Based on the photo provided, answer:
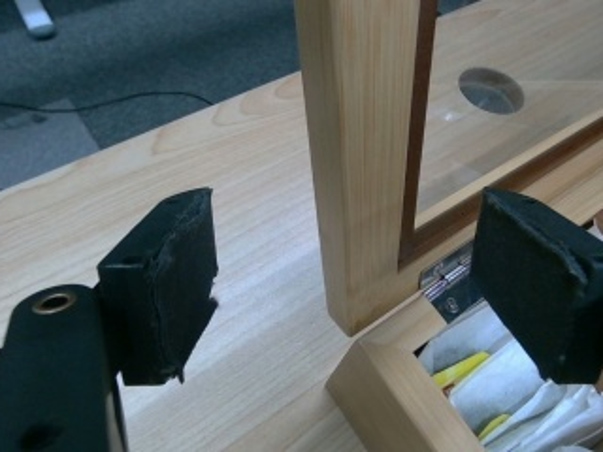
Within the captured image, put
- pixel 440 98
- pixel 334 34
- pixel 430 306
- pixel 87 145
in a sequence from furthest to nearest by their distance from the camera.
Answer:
pixel 87 145 → pixel 440 98 → pixel 430 306 → pixel 334 34

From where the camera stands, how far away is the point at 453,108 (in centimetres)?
28.4

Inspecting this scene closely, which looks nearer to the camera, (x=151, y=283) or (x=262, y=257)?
(x=151, y=283)

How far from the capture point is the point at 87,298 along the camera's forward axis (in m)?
0.07

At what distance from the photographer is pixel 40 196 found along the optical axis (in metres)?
0.22

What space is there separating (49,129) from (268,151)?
1.07 meters

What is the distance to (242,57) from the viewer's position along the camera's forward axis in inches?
51.16

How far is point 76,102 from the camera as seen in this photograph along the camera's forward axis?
45.08 inches

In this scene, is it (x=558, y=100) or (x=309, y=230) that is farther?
(x=558, y=100)

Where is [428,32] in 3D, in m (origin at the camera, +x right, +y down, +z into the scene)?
(0.023, -0.035, 0.073)

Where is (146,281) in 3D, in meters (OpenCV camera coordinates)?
(-0.027, 0.010, 0.072)

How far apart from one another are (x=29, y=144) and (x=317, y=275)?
3.688ft

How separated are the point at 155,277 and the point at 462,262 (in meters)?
0.10

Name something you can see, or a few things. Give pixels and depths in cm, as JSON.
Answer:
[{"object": "hinge", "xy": [447, 274], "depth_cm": 13.2}]

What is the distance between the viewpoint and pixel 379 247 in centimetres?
10.3

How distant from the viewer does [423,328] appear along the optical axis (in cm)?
12.2

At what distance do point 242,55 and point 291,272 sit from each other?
4.080 ft

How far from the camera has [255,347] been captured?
189 mm
